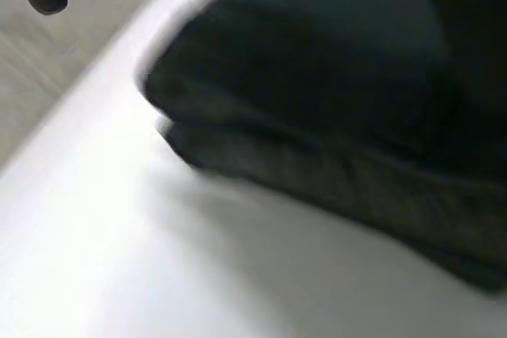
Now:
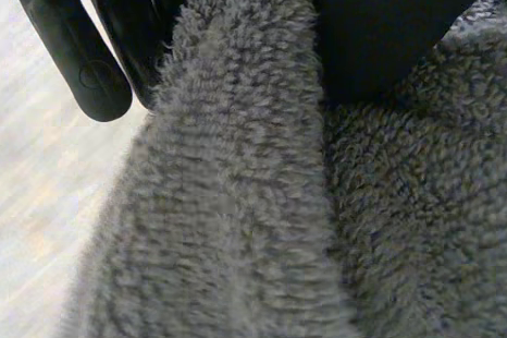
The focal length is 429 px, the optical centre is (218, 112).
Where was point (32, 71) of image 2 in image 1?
out of view
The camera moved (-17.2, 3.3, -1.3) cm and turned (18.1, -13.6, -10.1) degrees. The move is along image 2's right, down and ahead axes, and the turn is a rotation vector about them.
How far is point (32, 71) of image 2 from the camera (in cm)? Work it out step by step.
In image 1: out of view, so can't triangulate
Depth by eye: about 51.4 cm
